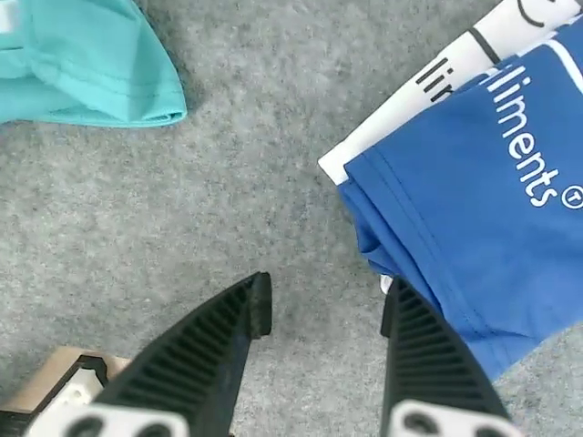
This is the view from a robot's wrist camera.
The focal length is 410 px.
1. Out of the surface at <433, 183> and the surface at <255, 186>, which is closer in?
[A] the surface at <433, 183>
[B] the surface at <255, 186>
A
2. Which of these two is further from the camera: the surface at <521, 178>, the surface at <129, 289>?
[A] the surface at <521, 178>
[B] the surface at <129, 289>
B
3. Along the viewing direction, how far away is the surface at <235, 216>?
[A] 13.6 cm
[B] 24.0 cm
B
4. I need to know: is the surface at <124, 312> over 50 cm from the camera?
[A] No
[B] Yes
A
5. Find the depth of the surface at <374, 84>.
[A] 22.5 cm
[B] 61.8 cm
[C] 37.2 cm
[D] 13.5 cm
A
